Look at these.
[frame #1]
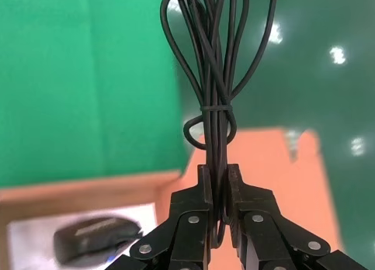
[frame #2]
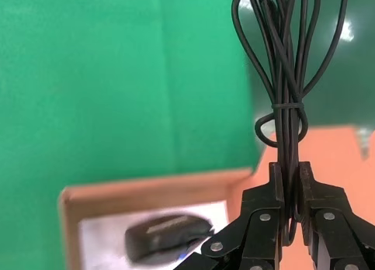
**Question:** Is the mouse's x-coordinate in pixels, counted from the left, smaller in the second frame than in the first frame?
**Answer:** no

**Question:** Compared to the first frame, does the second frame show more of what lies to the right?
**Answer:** no

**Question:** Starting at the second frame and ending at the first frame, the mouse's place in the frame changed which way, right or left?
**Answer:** left

